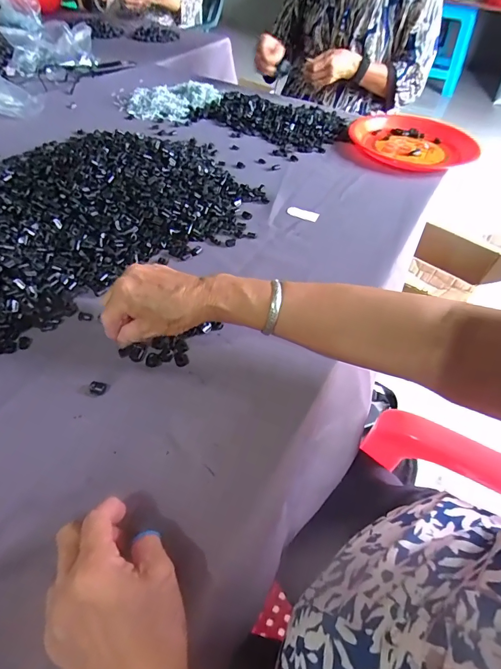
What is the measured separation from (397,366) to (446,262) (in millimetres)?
875

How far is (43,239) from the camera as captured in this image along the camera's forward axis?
1.679 feet

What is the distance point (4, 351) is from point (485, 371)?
0.464m

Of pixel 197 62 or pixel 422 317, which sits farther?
pixel 197 62

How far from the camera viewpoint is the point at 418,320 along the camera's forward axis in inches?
13.22

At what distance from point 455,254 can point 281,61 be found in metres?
0.694

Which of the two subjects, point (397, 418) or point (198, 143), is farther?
point (198, 143)

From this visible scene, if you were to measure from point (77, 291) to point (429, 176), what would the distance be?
66.8 cm

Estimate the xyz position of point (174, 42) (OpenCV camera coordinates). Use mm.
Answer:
(-271, -1040, 1403)

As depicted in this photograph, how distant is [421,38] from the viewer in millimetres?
994

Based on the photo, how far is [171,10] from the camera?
152.6 centimetres

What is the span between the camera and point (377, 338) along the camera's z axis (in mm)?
348

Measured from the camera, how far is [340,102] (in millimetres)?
1097

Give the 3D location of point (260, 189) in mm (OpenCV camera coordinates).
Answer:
(17, -249, 676)

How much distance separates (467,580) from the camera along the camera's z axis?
10.22 inches

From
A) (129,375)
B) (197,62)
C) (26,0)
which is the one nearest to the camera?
(129,375)

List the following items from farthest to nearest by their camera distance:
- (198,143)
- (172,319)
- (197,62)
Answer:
(197,62) > (198,143) > (172,319)

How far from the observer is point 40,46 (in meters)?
1.100

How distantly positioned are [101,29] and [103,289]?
139.7 cm

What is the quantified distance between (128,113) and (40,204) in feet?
1.567

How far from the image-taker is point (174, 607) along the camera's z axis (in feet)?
0.821

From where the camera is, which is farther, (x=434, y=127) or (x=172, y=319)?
(x=434, y=127)

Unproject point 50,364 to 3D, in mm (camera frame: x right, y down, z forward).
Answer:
(-214, 32, 422)
